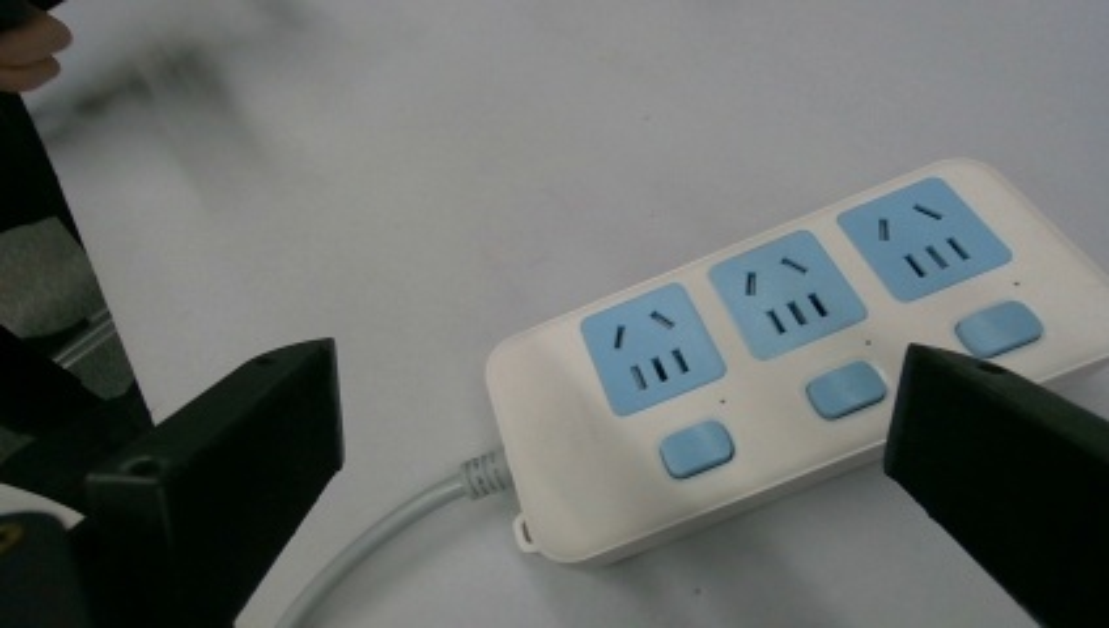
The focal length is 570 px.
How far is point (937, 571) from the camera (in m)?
0.150
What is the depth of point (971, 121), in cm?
20.7
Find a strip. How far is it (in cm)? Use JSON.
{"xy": [785, 354], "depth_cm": 15.7}
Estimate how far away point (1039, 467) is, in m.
0.065
